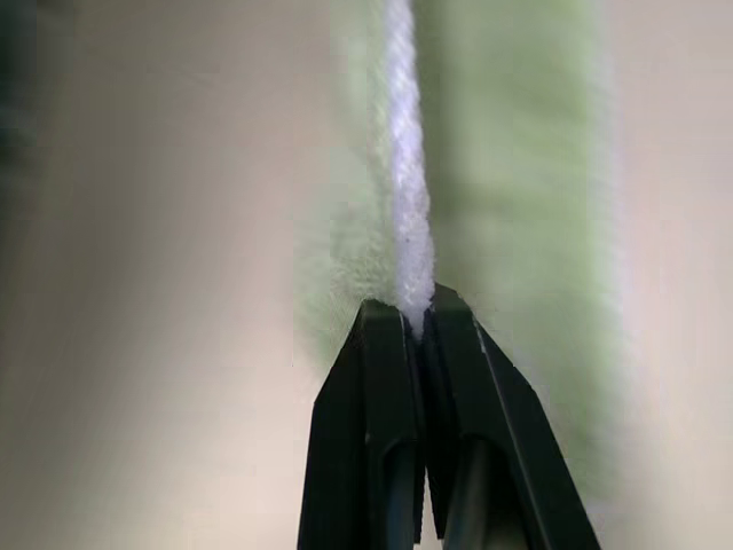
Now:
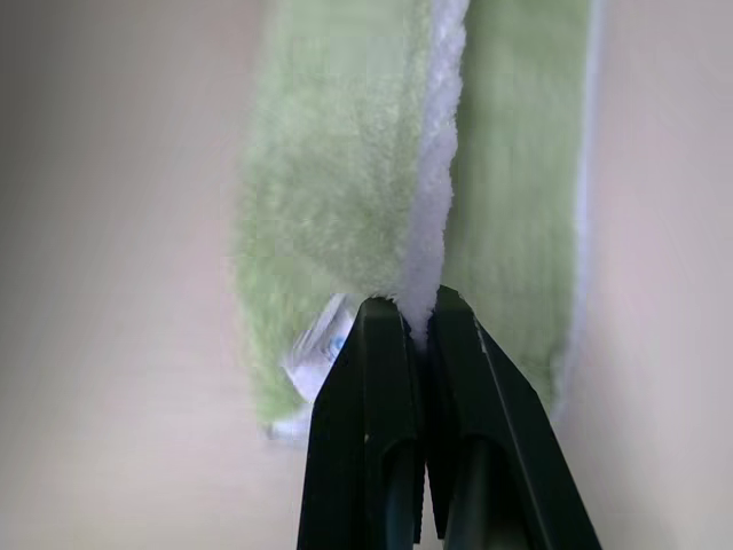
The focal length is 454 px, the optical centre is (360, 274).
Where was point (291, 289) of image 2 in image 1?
hidden
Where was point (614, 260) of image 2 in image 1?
[665, 342]
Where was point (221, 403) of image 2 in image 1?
hidden
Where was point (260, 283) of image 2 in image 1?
hidden
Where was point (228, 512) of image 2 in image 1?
out of view
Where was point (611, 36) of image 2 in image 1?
[639, 134]
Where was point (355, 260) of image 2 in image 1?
hidden
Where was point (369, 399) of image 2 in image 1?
on the gripper
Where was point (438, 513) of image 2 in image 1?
on the gripper
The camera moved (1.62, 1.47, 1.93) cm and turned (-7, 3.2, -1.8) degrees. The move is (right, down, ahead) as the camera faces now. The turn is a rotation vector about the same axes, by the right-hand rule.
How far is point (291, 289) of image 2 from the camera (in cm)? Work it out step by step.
In image 1: hidden, so can't triangulate
Estimated depth ≈ 12.3 cm
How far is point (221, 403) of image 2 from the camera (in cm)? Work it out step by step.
In image 1: hidden, so can't triangulate
Estimated depth ≈ 13.0 cm
